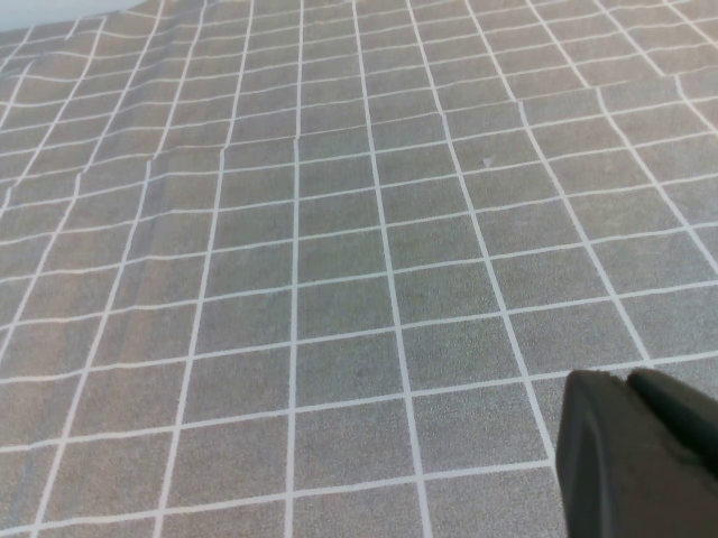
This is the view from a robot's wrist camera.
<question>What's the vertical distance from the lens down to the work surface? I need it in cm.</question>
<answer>The camera is at 22.3 centimeters.</answer>
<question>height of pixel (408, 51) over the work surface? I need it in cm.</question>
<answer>Its height is 0.0 centimeters.</answer>
